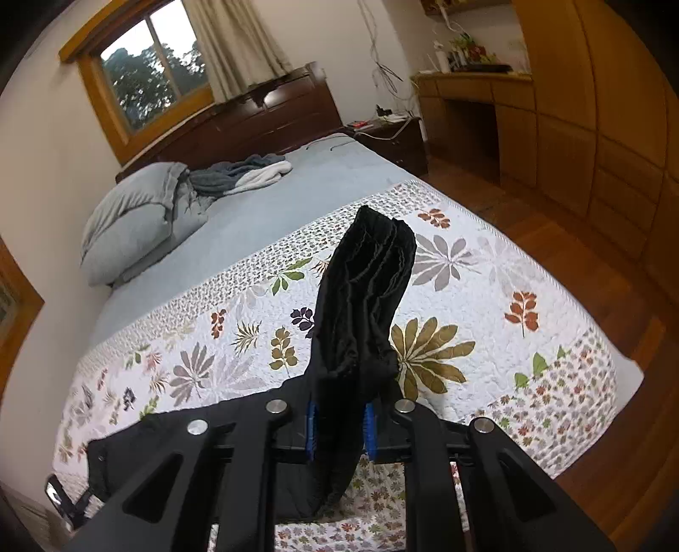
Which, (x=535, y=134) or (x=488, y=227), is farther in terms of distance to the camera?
(x=535, y=134)

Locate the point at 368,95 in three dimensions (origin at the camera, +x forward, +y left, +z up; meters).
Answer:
(1.670, -0.242, 1.551)

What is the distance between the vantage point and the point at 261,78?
129.6 centimetres

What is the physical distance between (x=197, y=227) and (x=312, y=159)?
723 millimetres

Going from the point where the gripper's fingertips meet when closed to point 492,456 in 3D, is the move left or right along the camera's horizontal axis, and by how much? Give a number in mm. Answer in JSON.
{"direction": "right", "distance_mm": 40}

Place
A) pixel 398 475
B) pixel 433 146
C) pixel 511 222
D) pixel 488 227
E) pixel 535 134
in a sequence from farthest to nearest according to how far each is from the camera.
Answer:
pixel 433 146, pixel 511 222, pixel 535 134, pixel 488 227, pixel 398 475

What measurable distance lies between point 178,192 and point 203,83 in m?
1.04

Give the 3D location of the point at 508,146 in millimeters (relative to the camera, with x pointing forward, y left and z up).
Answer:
(1185, -1050, 880)

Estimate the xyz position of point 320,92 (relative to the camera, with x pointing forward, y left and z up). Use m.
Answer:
(1.512, 0.133, 1.427)

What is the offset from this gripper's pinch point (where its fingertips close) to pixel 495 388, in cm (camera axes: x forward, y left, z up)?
(15.9, -21.2, -9.8)

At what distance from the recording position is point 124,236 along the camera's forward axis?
962 mm

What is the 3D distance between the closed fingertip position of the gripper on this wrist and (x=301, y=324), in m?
0.38

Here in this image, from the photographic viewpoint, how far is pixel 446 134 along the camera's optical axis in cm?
173.9

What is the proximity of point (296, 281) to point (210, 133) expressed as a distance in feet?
5.41

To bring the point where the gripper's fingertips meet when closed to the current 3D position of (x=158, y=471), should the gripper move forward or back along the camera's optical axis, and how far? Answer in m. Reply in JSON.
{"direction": "back", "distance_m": 0.087}

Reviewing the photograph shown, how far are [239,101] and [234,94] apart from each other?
91 millimetres

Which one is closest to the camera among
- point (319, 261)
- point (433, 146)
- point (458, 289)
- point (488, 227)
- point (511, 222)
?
point (458, 289)

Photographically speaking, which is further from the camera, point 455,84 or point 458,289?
point 455,84

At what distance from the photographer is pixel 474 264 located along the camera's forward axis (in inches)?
17.73

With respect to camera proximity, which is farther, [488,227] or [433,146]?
[433,146]

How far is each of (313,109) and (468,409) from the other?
1.97m

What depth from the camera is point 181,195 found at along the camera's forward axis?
1177 millimetres

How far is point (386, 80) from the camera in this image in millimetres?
1615

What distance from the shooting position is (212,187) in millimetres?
1321

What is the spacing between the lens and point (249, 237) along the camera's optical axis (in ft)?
2.91

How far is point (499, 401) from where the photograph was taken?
274mm

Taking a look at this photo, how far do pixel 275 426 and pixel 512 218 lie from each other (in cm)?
163.1
